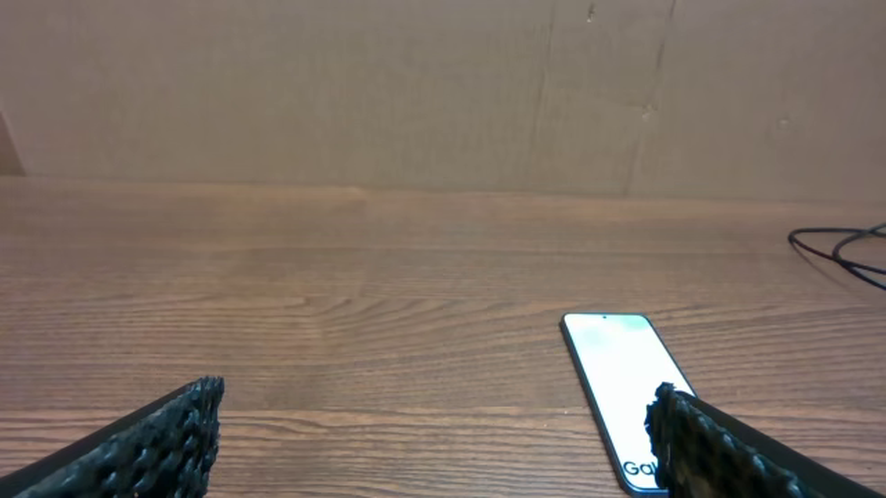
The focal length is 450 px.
Question: fingertips to the phone located at (623, 358), forward component along the approach axis only?
1: 0.197 metres 2: 0.335 metres 3: 0.116 metres 4: 0.568 metres
Answer: 1

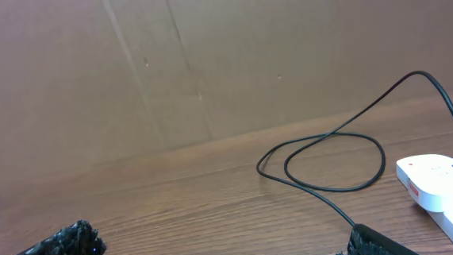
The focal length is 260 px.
Question: fingertips to the white adapter located at (444, 189), forward component along the approach axis only?
1: 0.266 metres 2: 0.514 metres 3: 0.138 metres
Answer: 3

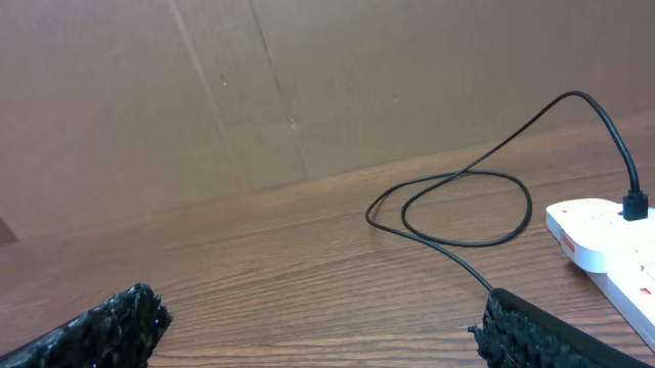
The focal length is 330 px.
Question: fingertips to the white adapter located at (608, 243), forward component along the approach axis only?
1: 0.138 metres 2: 0.206 metres
Answer: 1

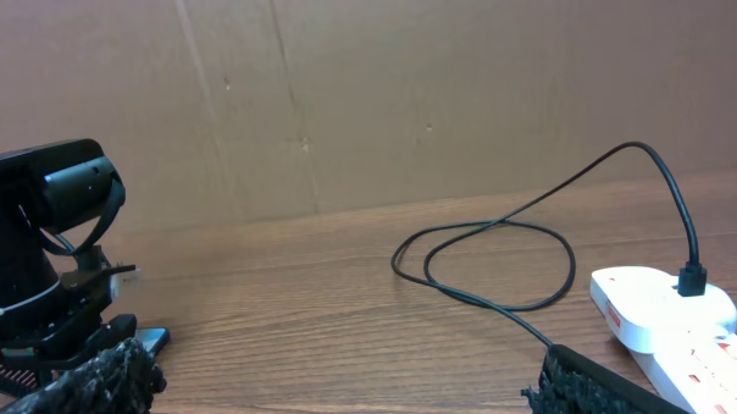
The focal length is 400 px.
Question: fingertips to the white adapter located at (675, 330), forward component along the approach axis only?
1: 0.062 metres 2: 0.131 metres
Answer: 2

